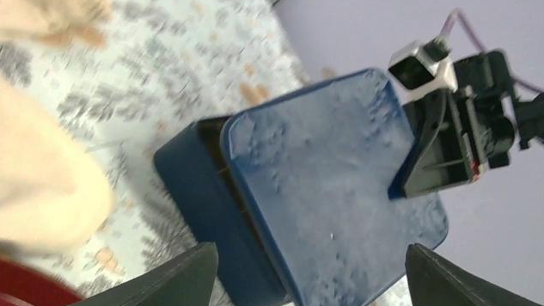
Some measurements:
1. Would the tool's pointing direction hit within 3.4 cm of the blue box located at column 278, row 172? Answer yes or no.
no
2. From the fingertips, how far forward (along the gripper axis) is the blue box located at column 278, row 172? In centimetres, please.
roughly 11.6 cm
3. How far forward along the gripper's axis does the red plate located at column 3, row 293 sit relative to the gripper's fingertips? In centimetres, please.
roughly 0.9 cm
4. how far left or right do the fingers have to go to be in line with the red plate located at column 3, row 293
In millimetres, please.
171 mm to the left
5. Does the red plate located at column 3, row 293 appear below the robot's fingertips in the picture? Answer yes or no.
yes
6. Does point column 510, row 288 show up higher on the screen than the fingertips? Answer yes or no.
no
